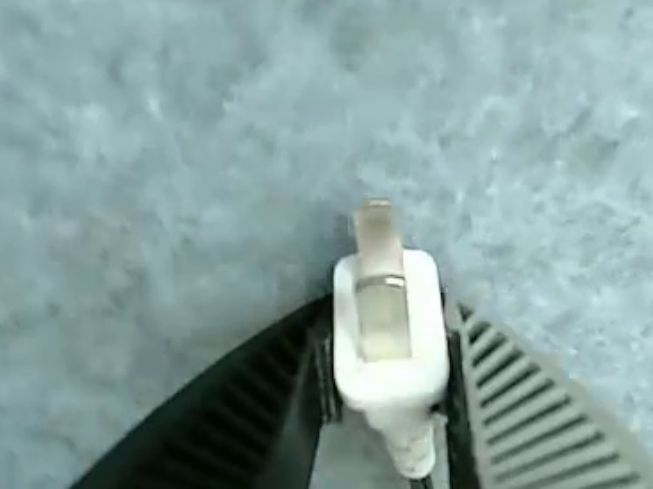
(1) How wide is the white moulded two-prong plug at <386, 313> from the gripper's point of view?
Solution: Around 1.5 cm across.
